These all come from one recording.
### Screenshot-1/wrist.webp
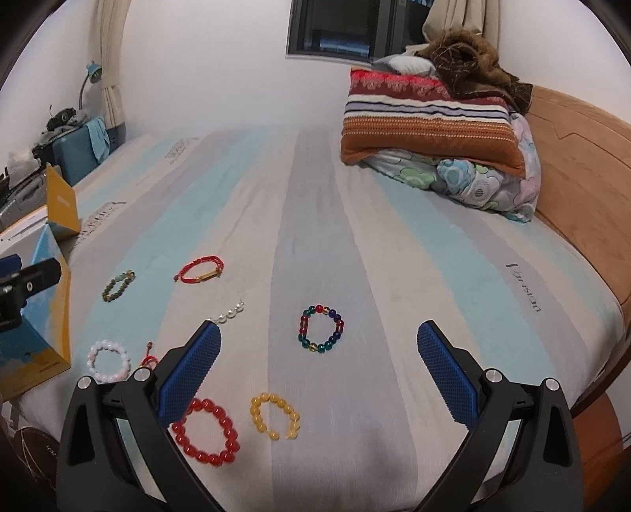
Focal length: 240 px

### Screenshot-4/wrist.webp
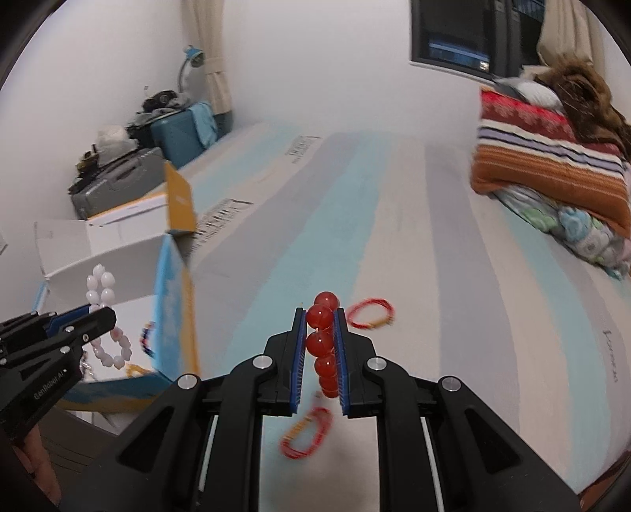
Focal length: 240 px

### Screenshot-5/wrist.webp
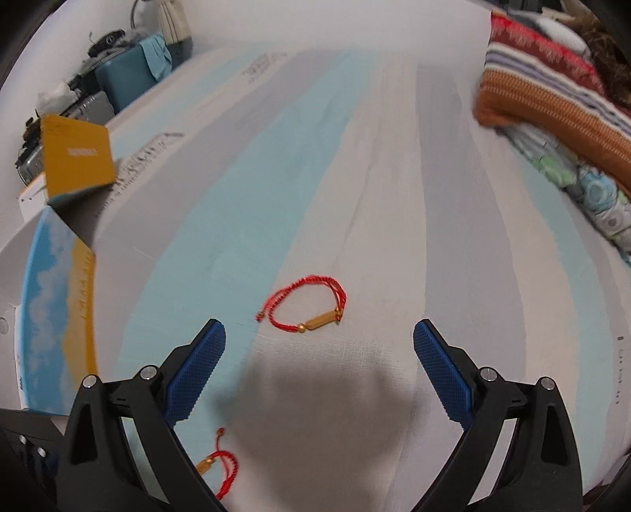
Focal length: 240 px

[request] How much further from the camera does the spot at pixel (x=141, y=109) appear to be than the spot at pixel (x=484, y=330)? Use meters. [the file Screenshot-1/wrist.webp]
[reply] roughly 0.572 m
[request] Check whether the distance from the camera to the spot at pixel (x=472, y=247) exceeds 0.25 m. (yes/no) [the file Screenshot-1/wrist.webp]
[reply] yes
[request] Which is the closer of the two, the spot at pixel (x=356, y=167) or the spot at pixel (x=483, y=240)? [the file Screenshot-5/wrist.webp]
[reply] the spot at pixel (x=483, y=240)
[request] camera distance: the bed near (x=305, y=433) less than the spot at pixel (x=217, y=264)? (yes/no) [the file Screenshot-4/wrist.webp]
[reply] yes
